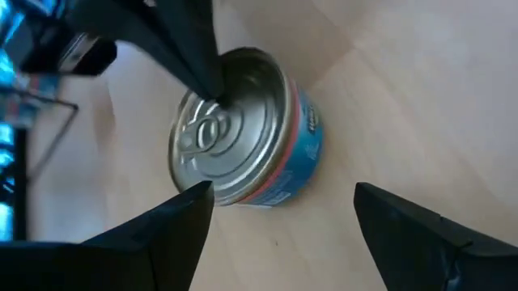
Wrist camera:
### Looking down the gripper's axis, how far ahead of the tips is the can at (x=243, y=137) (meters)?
Roughly 0.025m

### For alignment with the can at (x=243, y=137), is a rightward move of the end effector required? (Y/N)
N

